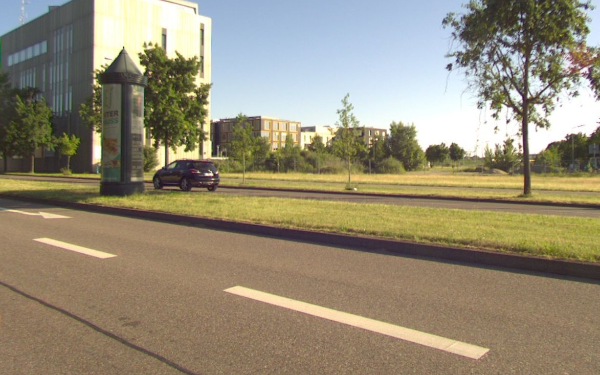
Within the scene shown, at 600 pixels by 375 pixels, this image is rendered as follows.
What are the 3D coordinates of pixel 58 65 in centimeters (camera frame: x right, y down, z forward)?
(-3470, -1714, 7534)

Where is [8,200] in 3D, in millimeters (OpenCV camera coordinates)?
(-11277, 449, 20837)

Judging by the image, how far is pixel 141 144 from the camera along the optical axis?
63.3 feet

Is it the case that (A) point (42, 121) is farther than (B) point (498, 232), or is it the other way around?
(A) point (42, 121)

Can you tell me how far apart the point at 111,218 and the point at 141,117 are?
631 centimetres

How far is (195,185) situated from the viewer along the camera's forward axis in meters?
26.8

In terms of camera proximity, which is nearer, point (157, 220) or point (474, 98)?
point (157, 220)

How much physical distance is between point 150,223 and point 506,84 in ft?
54.9

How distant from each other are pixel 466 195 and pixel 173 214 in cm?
1749

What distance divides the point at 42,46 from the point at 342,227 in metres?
84.2

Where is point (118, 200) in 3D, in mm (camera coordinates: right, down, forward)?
(-5986, 390, 17529)

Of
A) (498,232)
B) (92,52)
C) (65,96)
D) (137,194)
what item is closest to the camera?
(498,232)

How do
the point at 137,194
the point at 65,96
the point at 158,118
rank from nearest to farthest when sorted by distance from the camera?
the point at 137,194, the point at 158,118, the point at 65,96

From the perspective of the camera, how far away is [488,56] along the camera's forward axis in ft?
78.7

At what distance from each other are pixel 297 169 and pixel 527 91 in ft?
172

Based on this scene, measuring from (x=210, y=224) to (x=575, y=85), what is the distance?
17276 mm

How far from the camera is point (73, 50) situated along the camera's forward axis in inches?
2834

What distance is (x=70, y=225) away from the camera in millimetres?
12620

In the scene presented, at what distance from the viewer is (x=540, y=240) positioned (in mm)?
7404

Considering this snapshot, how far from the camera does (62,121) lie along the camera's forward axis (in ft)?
245

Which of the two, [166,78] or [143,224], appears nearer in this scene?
[143,224]

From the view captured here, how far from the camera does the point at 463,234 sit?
8272 millimetres

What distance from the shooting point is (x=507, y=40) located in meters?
20.6
